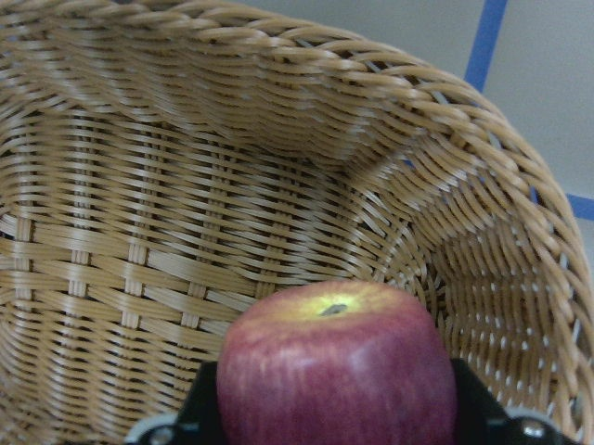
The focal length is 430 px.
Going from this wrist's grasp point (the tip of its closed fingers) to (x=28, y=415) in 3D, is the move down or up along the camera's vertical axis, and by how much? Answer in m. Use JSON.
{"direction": "down", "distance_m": 0.045}

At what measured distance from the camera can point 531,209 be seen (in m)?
0.15

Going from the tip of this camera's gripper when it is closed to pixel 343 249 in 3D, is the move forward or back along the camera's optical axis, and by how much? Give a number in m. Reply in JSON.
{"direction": "forward", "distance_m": 0.052}

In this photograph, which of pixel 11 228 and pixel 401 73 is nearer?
pixel 401 73

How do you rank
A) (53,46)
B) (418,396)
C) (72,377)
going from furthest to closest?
(72,377)
(53,46)
(418,396)

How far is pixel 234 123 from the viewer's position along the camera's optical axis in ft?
0.64

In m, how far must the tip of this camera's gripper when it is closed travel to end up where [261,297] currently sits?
0.07

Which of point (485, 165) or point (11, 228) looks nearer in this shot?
point (485, 165)

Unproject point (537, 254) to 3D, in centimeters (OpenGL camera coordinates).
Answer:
(8.5, -1.1, -15.3)

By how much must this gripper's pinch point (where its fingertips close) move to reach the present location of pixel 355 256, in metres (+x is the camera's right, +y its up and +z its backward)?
(0.016, 0.041, -0.052)

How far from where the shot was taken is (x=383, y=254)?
210 millimetres

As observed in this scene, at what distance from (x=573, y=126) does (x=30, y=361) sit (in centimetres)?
30.2

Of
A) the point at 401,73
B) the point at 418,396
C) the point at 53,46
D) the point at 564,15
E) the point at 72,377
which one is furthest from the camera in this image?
the point at 72,377

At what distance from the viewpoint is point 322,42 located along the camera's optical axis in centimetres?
14.9

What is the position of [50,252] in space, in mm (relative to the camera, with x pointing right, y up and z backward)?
(-126, -15, -219)

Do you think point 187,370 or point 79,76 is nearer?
point 79,76

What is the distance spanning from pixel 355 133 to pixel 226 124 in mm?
60

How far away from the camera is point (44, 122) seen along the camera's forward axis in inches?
8.40

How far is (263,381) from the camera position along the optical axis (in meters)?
0.12

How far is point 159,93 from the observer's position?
0.19 m

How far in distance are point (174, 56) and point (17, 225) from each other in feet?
0.41

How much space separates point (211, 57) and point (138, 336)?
0.470 ft

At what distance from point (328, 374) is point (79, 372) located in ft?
0.56

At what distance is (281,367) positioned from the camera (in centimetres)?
11.6

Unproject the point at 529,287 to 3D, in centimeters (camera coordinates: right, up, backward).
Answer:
(8.7, -2.5, -16.3)

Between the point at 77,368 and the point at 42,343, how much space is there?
0.02 meters

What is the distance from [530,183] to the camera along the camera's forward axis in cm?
15.0
